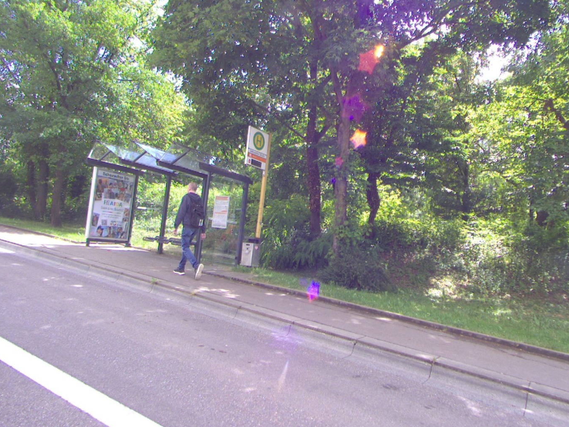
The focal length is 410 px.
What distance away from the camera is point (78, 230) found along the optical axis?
18170 millimetres

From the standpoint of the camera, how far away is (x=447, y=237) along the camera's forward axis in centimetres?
1346

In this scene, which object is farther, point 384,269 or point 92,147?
point 92,147

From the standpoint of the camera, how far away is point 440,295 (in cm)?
1043

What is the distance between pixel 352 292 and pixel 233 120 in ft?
29.8

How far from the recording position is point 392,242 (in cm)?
1431

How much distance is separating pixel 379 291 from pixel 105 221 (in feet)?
26.9

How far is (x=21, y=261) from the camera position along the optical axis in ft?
30.2

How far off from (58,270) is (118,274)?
1.27m

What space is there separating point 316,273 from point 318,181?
3.39m

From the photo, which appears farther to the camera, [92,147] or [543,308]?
[92,147]

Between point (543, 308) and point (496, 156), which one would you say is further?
point (496, 156)

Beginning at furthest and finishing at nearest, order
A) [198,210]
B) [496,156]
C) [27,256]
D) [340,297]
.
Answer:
[496,156], [27,256], [198,210], [340,297]

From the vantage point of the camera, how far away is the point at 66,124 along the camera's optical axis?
15240 mm

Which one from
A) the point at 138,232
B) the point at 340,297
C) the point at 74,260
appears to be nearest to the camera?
the point at 340,297

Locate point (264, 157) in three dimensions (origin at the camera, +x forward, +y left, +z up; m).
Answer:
(10.61, 0.49, 1.36)

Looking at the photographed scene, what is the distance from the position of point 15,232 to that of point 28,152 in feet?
26.9

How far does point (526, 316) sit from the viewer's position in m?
8.48

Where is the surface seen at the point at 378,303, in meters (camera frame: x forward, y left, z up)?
(7.66, -1.79, -1.63)

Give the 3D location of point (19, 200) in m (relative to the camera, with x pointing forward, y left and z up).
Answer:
(21.98, 13.15, 0.59)

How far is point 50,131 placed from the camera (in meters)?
14.4

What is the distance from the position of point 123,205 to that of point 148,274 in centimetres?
550

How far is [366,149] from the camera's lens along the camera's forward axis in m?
11.5
